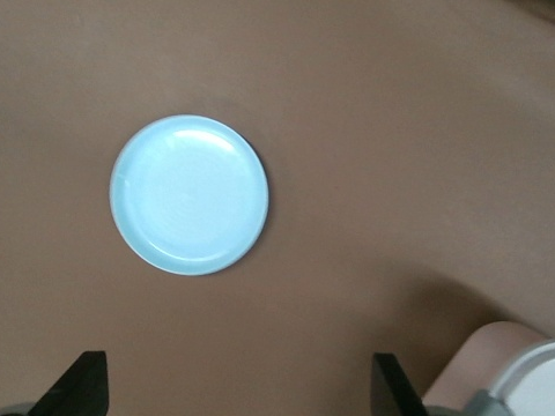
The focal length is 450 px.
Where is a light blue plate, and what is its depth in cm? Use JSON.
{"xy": [187, 186], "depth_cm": 53.2}
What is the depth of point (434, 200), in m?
0.515
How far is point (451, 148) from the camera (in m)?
0.509
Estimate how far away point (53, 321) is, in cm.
56.6
